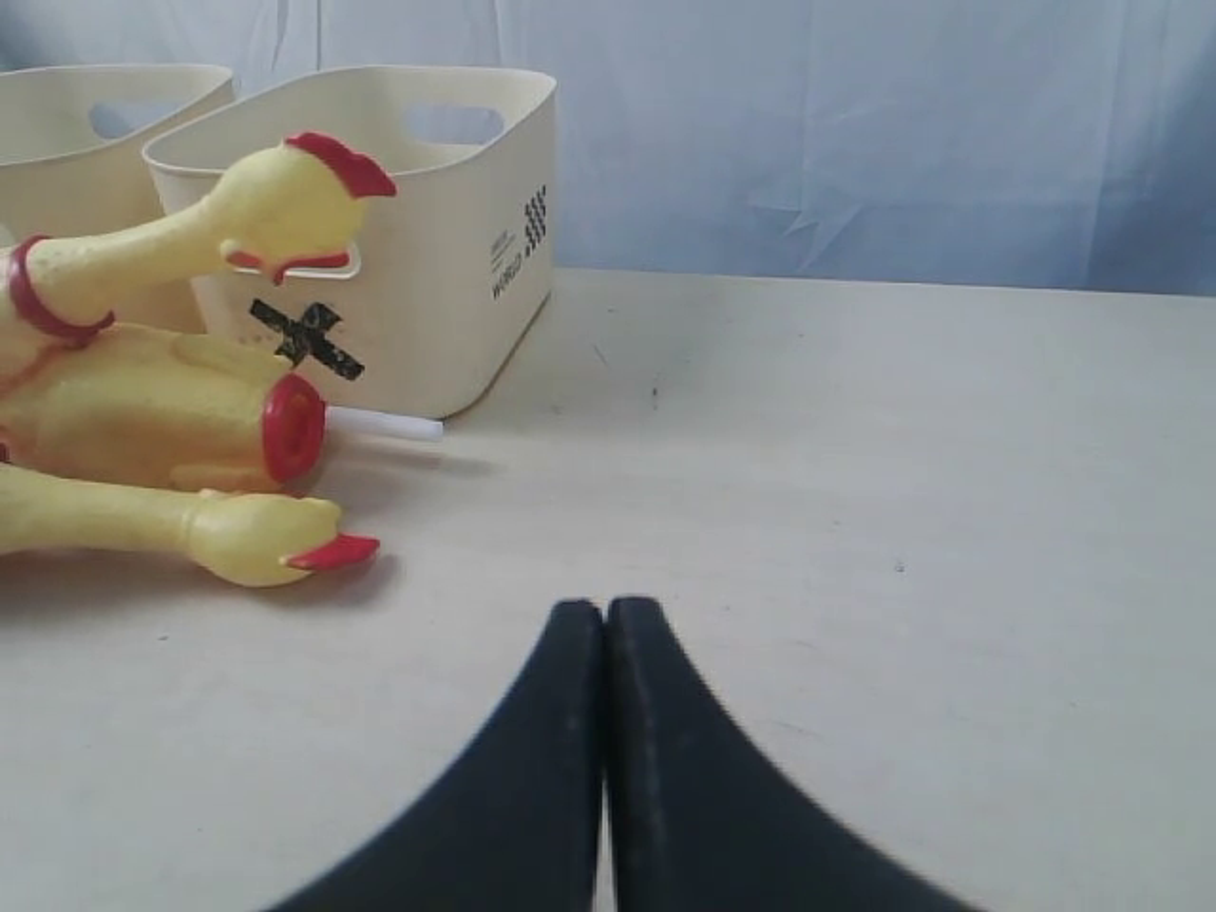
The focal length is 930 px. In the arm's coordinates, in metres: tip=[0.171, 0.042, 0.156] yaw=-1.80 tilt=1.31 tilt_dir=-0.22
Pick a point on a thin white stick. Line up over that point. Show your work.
Thin white stick: pixel (344, 418)
Spot straight below the gripper: below the image
Offset right in the image ≈ -0.143 m
Offset up in the image ≈ 0.334 m
Image right, in the arm's axes = (cos(yaw), sin(yaw)) = (cos(-1.80), sin(-1.80)) = (-0.227, -0.974)
Image up, in the arm's axes = (-sin(yaw), cos(yaw)) = (0.974, -0.227)
Move = offset right × image right + offset up × image up = -0.143 × (-0.227, -0.974) + 0.334 × (0.974, -0.227) = (0.358, 0.063) m
Goal = tip + move = (0.171, 0.042) + (0.358, 0.063) = (0.529, 0.105) m
Distance to move = √(0.358² + 0.063²) = 0.364 m
Lined up before the move (within 0.02 m)? 0.364 ≥ 0.02, so no
